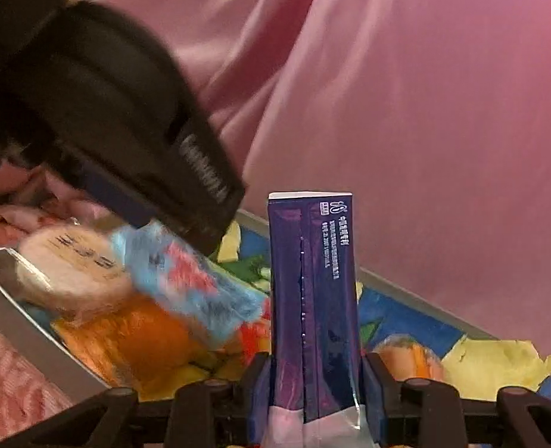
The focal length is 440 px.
If I'm looking through this camera, how far away is the surface at 115,299? Roughly is fine. 218 millimetres
The surface at 270,447 closer than the surface at 454,202? yes
From this vantage point, how far off is the surface at 13,230? Roughly is fine. 307 millimetres
What depth would a depth sensor at the camera report for the surface at 463,158? Roughly is fine. 351 millimetres
Find which of the surface at 380,114 and the surface at 44,294 lies farther from the camera. the surface at 380,114
I want to know how far the surface at 270,447 is from the surface at 115,299. Roughly is fine. 134 millimetres
